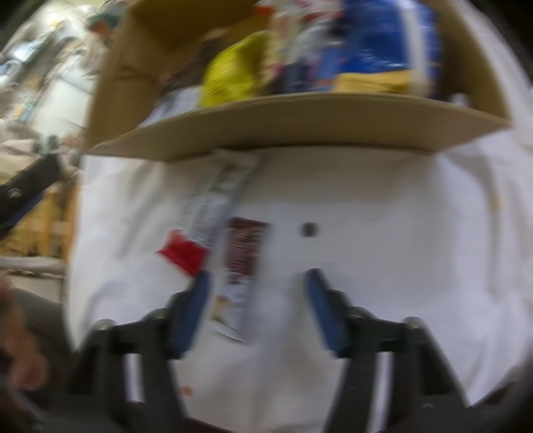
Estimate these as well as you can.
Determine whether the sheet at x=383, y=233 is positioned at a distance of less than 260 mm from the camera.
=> Yes.
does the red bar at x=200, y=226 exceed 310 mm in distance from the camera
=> No.
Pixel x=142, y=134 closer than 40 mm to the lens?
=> No.
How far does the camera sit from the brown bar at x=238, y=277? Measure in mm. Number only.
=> 133
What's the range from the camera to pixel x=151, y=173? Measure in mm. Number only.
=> 194
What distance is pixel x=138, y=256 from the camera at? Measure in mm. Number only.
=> 185
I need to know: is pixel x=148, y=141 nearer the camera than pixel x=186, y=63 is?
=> Yes.
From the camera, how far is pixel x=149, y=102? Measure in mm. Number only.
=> 165
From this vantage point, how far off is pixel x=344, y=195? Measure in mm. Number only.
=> 130
